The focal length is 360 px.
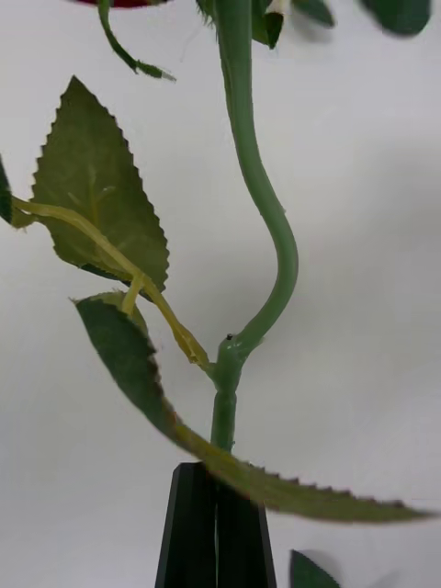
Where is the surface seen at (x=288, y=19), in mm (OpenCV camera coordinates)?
(65, -253, 328)

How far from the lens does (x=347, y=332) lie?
33.3 cm

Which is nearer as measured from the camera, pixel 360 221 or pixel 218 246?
pixel 218 246

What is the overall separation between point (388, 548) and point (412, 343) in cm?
19.7

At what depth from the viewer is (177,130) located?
0.965ft

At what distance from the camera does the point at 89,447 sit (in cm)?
26.6

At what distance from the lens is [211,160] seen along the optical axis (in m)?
0.30

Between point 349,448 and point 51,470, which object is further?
point 349,448

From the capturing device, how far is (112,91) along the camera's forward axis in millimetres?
280

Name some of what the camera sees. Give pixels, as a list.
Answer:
- stem [266,211]

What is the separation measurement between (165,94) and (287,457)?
0.32 m

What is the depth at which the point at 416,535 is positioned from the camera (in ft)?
1.14

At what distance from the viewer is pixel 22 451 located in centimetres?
25.3

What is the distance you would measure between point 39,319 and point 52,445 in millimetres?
92

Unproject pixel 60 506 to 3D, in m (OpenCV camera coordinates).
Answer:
(-0.115, 0.155, 0.259)

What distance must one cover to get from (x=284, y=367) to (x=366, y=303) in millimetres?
102

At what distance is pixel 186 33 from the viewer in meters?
0.30

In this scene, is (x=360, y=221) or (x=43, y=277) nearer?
(x=43, y=277)
